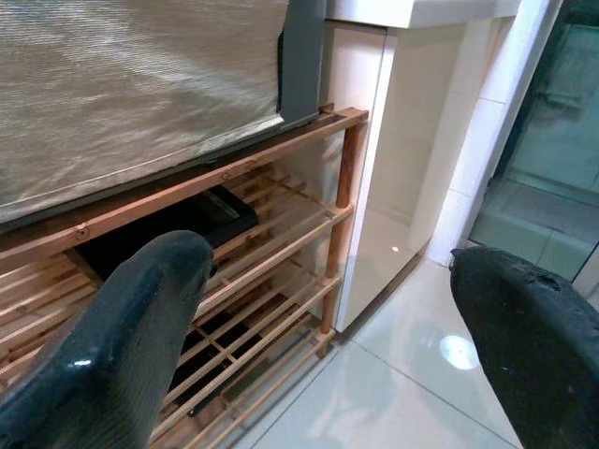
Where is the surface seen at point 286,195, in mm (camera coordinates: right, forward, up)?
(-27, 746, 51)

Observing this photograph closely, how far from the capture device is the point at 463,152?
3.310 ft

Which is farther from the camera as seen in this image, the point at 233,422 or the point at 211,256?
the point at 233,422

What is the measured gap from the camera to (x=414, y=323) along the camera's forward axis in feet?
3.298

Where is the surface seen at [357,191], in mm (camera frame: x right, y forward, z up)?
(106, 699, 56)

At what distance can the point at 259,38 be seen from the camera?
39.3 centimetres

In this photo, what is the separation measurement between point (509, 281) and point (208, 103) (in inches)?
13.84

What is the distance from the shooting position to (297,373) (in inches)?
34.96

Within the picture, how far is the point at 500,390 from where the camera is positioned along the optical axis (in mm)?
81

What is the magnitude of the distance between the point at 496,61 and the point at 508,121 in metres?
0.160

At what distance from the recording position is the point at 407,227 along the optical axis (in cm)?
94.0

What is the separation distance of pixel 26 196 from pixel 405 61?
20.79 inches

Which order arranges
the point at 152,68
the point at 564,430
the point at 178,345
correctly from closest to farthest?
the point at 564,430 → the point at 178,345 → the point at 152,68

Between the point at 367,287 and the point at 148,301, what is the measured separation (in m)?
0.870

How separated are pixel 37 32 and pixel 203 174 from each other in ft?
0.611

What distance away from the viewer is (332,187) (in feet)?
2.350

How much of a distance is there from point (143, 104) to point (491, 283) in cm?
32.1

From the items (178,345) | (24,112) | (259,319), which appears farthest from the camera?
(259,319)

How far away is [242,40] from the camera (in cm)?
37.7

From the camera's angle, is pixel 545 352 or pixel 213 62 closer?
pixel 545 352

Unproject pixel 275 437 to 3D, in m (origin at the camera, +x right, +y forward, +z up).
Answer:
(-0.053, 0.786, -0.451)

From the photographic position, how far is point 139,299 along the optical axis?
0.065 metres

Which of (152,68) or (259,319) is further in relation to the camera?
(259,319)
